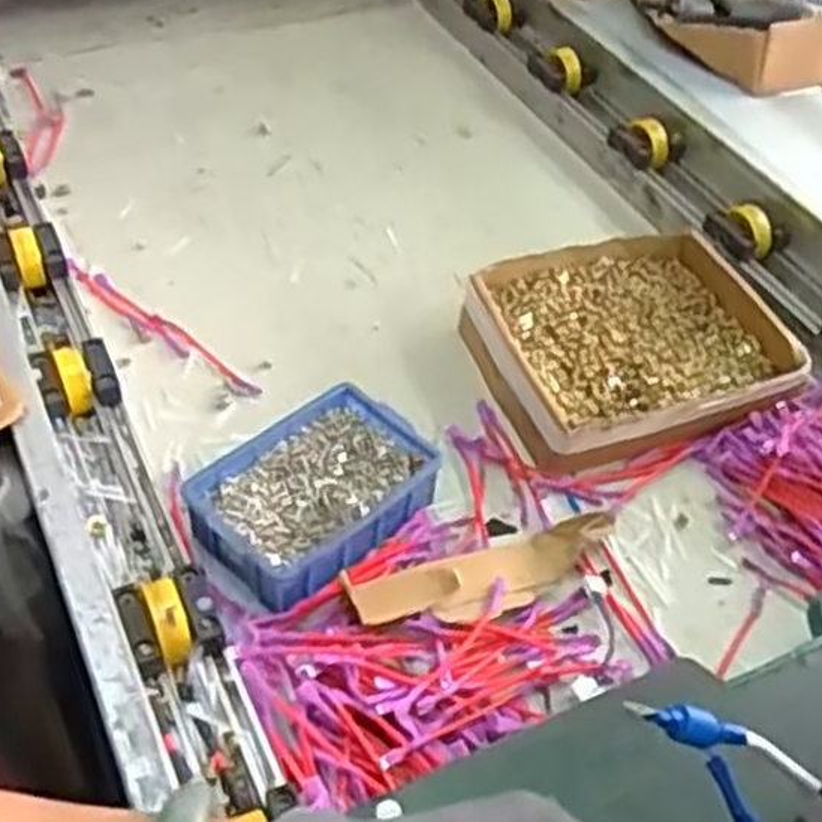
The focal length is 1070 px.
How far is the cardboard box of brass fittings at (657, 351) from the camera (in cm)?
82.3
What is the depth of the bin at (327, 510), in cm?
69.6
